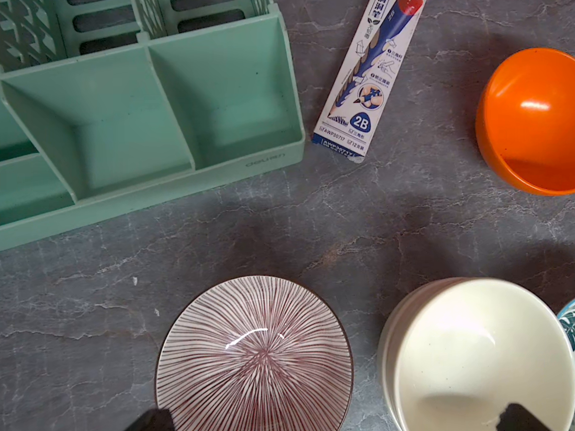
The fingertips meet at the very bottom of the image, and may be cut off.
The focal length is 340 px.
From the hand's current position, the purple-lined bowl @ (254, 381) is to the left.
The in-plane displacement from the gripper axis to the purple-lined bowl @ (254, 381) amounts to 5.6 centimeters to the left and 10.8 centimeters down.
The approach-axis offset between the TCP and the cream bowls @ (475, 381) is 11.2 centimeters.
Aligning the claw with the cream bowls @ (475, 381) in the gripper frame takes 10.4 centimeters to the right and 11.5 centimeters down.
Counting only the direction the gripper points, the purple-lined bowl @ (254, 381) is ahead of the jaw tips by 10.6 centimeters.
